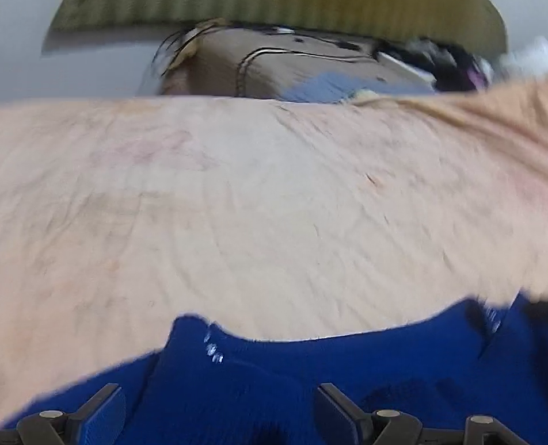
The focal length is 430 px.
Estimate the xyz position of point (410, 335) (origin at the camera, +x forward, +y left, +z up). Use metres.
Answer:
(0.226, -0.078, -0.061)

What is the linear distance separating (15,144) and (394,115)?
0.475 meters

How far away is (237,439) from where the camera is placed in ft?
0.460

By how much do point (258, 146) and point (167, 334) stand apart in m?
0.233

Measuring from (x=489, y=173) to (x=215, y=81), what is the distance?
0.717m

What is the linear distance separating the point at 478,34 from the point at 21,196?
213.3cm

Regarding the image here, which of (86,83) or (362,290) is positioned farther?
(86,83)

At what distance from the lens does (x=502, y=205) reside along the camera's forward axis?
1.347 feet

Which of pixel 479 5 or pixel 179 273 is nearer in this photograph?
pixel 179 273

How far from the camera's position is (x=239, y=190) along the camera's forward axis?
12.60 inches

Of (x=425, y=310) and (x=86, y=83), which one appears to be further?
(x=86, y=83)

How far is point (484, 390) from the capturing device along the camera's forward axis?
18.8 centimetres

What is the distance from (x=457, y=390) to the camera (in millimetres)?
185

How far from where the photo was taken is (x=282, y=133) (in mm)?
430

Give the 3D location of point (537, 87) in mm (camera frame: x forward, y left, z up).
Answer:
(699, -523, 284)

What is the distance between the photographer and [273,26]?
128.5cm

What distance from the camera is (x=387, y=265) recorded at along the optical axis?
279 mm

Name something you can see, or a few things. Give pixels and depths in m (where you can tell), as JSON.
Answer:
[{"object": "small royal-blue knit garment", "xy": [369, 401]}, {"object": "peach floral bedsheet", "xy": [168, 229], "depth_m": 0.266}]
